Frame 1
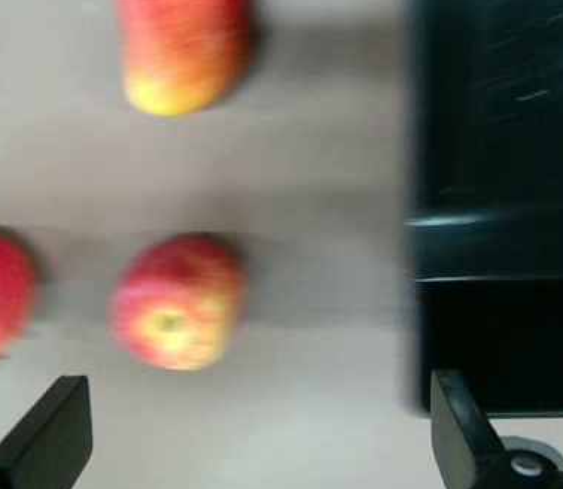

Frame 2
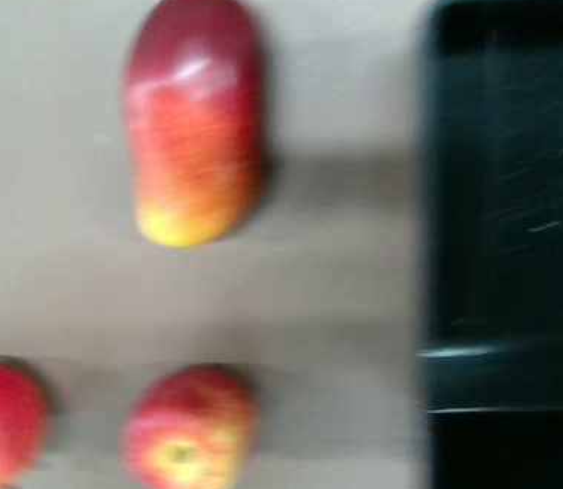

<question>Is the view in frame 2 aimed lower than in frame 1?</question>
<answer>no</answer>
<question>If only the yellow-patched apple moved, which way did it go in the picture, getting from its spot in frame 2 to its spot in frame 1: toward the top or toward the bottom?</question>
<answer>toward the top</answer>
